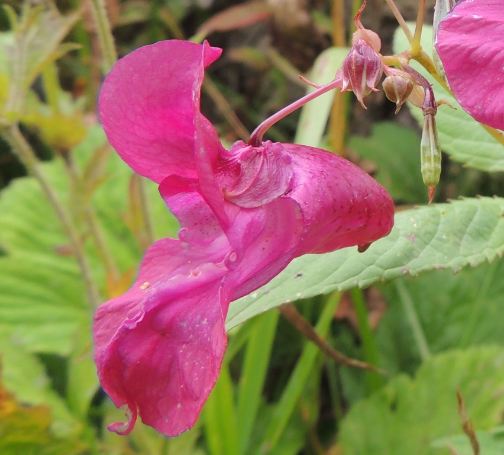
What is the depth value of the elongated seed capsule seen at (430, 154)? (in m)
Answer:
Close to 0.082 m.
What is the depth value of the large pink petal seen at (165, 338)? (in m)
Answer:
Close to 0.082 m.
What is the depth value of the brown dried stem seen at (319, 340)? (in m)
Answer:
Close to 0.125 m.
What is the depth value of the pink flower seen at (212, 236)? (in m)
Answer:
Close to 0.087 m.
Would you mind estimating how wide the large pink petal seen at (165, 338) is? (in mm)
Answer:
I'd put it at 12 mm.
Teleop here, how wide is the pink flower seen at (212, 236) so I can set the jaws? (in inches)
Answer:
That'd be about 1.1 in.
